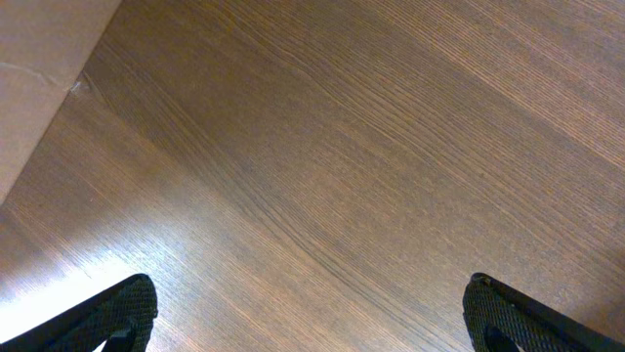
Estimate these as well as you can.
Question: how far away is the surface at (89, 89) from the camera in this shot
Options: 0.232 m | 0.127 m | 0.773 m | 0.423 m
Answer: 0.423 m

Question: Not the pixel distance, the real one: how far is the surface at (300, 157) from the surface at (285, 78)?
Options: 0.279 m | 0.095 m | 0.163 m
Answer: 0.095 m

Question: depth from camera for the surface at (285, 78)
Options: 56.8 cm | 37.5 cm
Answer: 37.5 cm

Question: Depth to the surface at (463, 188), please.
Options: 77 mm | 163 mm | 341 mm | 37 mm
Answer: 341 mm

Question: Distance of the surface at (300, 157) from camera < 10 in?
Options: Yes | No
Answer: No

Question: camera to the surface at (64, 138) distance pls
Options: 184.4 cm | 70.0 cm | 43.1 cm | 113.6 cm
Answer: 43.1 cm

